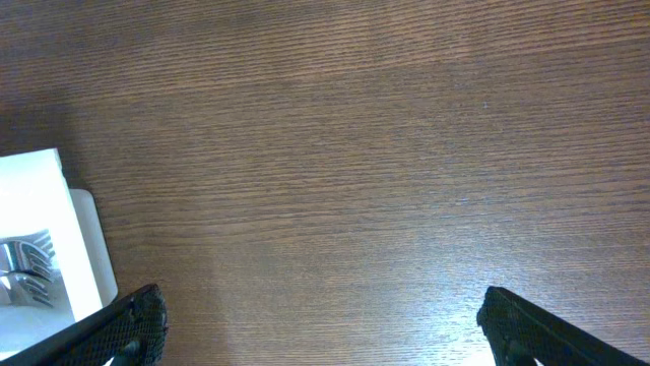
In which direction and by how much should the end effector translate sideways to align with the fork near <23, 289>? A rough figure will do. 21 cm to the left
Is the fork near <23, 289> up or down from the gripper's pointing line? down
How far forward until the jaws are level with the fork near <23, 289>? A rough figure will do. 11 cm
